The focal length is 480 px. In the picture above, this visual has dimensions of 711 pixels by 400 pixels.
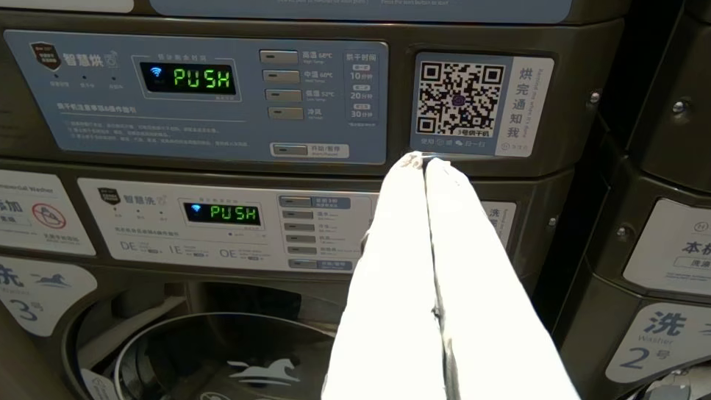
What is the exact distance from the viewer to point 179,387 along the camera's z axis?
70.4 cm

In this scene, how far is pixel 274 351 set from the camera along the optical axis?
24.49 inches

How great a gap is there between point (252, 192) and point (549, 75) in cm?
26.1

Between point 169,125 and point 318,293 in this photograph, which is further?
point 318,293

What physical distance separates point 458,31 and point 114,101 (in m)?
0.269

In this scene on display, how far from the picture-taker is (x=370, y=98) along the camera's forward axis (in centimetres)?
36.4

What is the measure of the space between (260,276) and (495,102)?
0.289 m

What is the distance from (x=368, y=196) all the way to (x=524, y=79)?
0.528 feet

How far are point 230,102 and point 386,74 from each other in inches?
4.79

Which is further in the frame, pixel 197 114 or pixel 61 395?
pixel 61 395

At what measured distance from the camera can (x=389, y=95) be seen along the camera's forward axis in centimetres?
36.4

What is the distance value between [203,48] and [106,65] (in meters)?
0.079

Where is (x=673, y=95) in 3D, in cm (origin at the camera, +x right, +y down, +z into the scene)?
(25.2, -8.3, 36.8)

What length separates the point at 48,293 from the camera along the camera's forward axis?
578 millimetres

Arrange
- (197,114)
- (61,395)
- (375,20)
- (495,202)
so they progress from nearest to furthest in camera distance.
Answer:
(375,20) < (197,114) < (495,202) < (61,395)

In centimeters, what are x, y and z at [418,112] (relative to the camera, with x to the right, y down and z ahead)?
(4.9, -6.8, 37.3)

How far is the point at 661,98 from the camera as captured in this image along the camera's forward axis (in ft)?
1.237

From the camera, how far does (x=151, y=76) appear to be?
1.214 ft

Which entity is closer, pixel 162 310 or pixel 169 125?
pixel 169 125

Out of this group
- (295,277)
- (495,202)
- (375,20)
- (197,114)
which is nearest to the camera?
(375,20)

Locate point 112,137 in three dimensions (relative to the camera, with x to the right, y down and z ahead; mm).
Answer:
(-201, -52, 410)

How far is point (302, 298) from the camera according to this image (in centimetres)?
54.0

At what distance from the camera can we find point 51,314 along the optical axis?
1.993 ft
